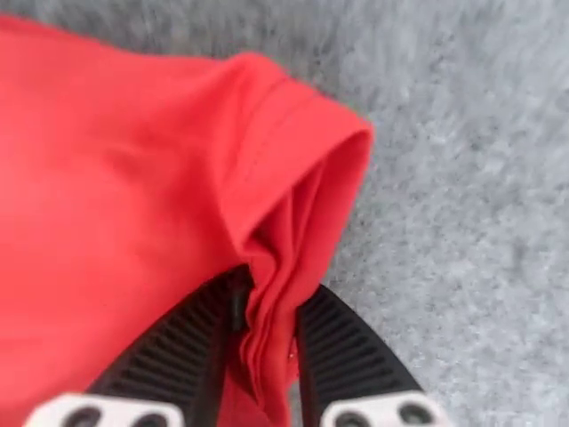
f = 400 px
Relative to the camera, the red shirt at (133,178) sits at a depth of 106 millimetres.
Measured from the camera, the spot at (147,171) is 106 millimetres away.
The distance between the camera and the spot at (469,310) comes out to 119 millimetres.
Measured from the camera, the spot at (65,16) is 100 millimetres away.
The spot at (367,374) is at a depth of 86 millimetres.
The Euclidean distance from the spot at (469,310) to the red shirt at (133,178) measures 103 millimetres.
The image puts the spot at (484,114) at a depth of 103 millimetres.
